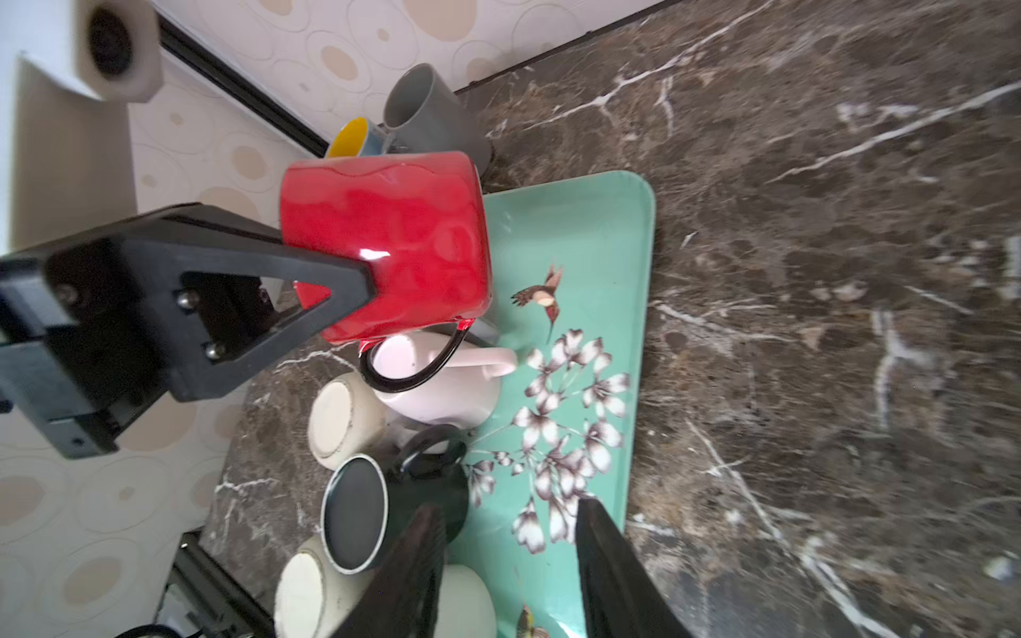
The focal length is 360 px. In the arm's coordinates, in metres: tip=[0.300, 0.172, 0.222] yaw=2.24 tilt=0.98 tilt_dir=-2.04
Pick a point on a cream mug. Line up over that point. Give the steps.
Cream mug: pixel (459, 395)
Going straight down, the gripper lands at: (662, 492)
Offset right in the image ≈ -0.142 m
Offset up in the image ≈ 0.068 m
Image right, in the arm's axes = (cos(yaw), sin(yaw)) = (cos(2.24), sin(2.24)) = (-0.620, 0.784)
Image up, in the arm's axes = (-sin(yaw), cos(yaw)) = (-0.784, -0.620)
Move = offset right · image right + offset up · image up = -0.142 · (-0.620, 0.784) + 0.068 · (-0.784, -0.620) = (0.035, -0.153) m
New position = tip + move = (0.300, 0.172) + (0.035, -0.153) = (0.335, 0.019) m
Distance to move = √(0.035² + (-0.153)²) = 0.157 m
Lined up before moving (within 0.02 m)? 0.157 ≥ 0.02, so no
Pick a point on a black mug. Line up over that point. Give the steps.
Black mug: pixel (374, 497)
Going straight down, the gripper lands at: (662, 492)
Offset right in the image ≈ -0.191 m
Offset up in the image ≈ -0.007 m
Image right, in the arm's axes = (cos(yaw), sin(yaw)) = (cos(2.24), sin(2.24)) = (-0.620, 0.784)
Image up, in the arm's axes = (-sin(yaw), cos(yaw)) = (-0.784, -0.620)
Move = offset right · image right + offset up · image up = -0.191 · (-0.620, 0.784) + (-0.007) · (-0.784, -0.620) = (0.124, -0.145) m
New position = tip + move = (0.300, 0.172) + (0.124, -0.145) = (0.424, 0.027) m
Distance to move = √(0.124² + (-0.145)²) = 0.191 m
Lined up before moving (within 0.02 m)? 0.191 ≥ 0.02, so no
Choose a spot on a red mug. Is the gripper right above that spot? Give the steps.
Red mug: pixel (391, 211)
Going straight down, the gripper lands at: (662, 492)
Offset right in the image ≈ -0.055 m
Offset up in the image ≈ 0.109 m
Image right, in the arm's axes = (cos(yaw), sin(yaw)) = (cos(2.24), sin(2.24)) = (-0.620, 0.784)
Image up, in the arm's axes = (-sin(yaw), cos(yaw)) = (-0.784, -0.620)
Move = offset right · image right + offset up · image up = -0.055 · (-0.620, 0.784) + 0.109 · (-0.784, -0.620) = (-0.051, -0.111) m
New position = tip + move = (0.300, 0.172) + (-0.051, -0.111) = (0.249, 0.061) m
Distance to move = √((-0.051)² + (-0.111)²) = 0.122 m
Lined up (within 0.02 m)? 0.122 ≥ 0.02, so no
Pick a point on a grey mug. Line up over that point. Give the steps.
Grey mug: pixel (427, 118)
Going straight down, the gripper lands at: (662, 492)
Offset right in the image ≈ -0.171 m
Offset up in the image ≈ 0.340 m
Image right, in the arm's axes = (cos(yaw), sin(yaw)) = (cos(2.24), sin(2.24)) = (-0.620, 0.784)
Image up, in the arm's axes = (-sin(yaw), cos(yaw)) = (-0.784, -0.620)
Move = offset right · image right + offset up · image up = -0.171 · (-0.620, 0.784) + 0.340 · (-0.784, -0.620) = (-0.161, -0.345) m
New position = tip + move = (0.300, 0.172) + (-0.161, -0.345) = (0.139, -0.173) m
Distance to move = √((-0.161)² + (-0.345)²) = 0.381 m
Lined up before moving (within 0.02 m)? 0.381 ≥ 0.02, so no
